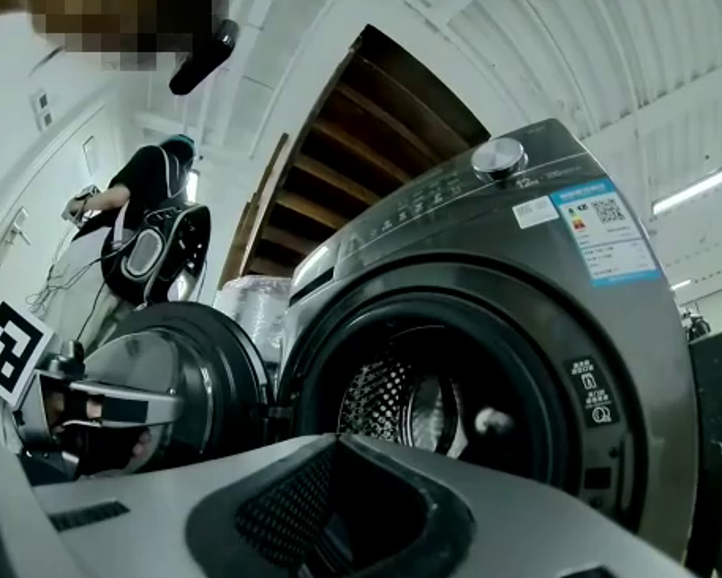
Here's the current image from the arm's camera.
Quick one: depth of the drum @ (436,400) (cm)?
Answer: 63.1
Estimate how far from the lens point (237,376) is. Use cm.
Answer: 38.6
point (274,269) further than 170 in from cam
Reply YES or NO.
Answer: NO
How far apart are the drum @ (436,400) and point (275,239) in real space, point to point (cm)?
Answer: 151.4
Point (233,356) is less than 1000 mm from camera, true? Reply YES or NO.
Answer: YES
